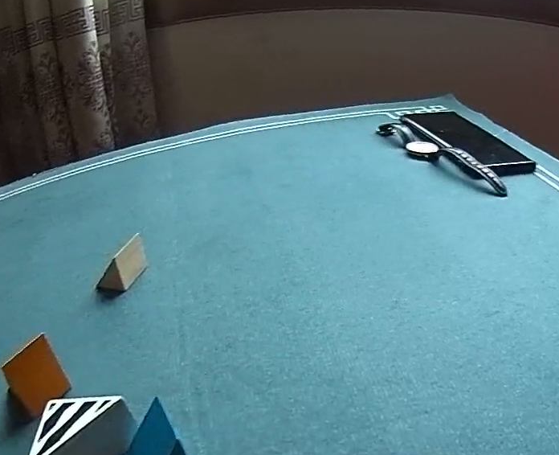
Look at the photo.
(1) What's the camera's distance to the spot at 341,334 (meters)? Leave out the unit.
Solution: 0.262
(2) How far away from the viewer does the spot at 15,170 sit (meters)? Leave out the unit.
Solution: 0.964
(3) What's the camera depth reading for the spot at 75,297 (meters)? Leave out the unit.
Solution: 0.326
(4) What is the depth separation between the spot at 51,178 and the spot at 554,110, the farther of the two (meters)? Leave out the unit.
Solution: 0.149
